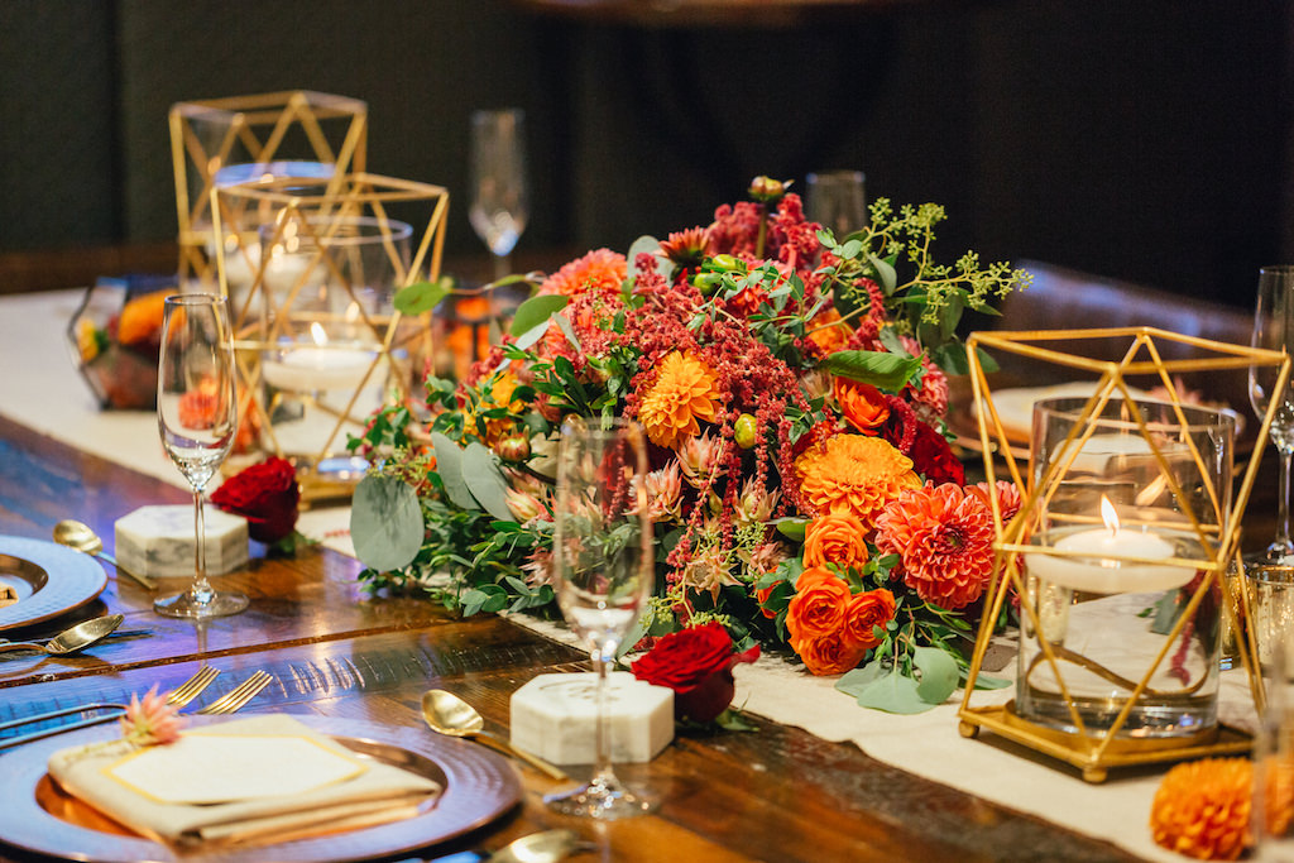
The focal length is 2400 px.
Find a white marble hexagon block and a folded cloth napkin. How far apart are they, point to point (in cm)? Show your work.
White marble hexagon block: pixel (576, 719), depth ≈ 136.7 cm
Folded cloth napkin: pixel (239, 785), depth ≈ 128.0 cm
Difference across the image ≈ 17.8 cm
Depth difference = 136.7 - 128.0 = 8.7 cm
Distance = √(difference across the image² + depth difference²) = √(17.8² + 8.7²) = 19.8 cm
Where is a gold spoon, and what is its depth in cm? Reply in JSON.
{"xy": [473, 725], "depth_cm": 140.8}
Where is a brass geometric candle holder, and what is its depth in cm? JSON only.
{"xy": [325, 308], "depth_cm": 211.1}
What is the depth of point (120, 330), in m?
2.411
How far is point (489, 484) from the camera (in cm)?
170.1
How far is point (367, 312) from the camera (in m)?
2.071
